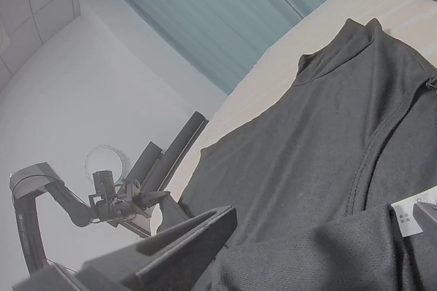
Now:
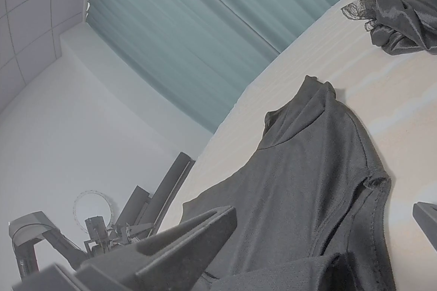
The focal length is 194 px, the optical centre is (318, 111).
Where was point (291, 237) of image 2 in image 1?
[339, 147]
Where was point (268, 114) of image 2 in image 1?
[303, 57]
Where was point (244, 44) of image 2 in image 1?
[268, 6]
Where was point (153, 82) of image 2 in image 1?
[172, 41]
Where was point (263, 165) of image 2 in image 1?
[299, 98]
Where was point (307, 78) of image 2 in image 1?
[349, 21]
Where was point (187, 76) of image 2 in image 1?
[208, 36]
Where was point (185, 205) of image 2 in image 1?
[203, 151]
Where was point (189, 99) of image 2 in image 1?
[208, 60]
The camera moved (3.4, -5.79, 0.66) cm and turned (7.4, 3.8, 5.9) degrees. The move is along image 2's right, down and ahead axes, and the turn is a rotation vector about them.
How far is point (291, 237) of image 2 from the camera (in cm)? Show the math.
Same point in image 1: (339, 147)
Lens distortion: too large to triangulate
Depth ≈ 14.6 cm
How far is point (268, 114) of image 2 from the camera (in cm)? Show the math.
Same point in image 1: (303, 57)
Lens distortion: small
With the camera's turn undone = (303, 57) rotated by (-7.4, -3.8, -5.9) degrees = (286, 85)
Shift in y = 85 - 114 = -29 px
Pixels from centre = 85 - 111 = -26 px
Depth = (focal length · move down - pixels from centre · move ahead) / shift = (194 · (-5.79) - (-26) · 0.66) / (-29) = (-1123.26 - (-17.16)) / (-29) = -1106.1 / (-29) = 38.1 cm
